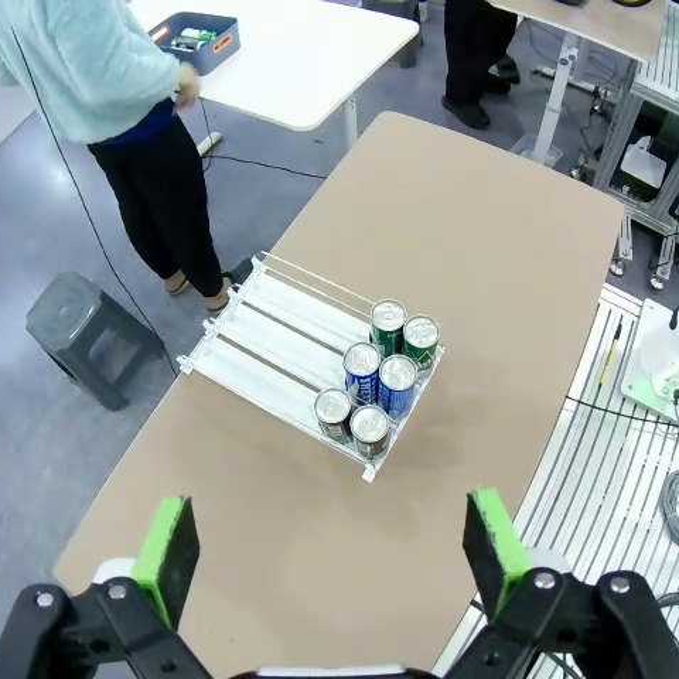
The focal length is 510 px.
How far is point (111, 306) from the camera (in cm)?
157.8
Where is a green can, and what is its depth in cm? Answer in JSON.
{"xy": [422, 331], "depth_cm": 70.4}
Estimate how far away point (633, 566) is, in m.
0.764
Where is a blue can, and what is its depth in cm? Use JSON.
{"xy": [396, 368], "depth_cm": 68.0}
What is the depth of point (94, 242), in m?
2.181
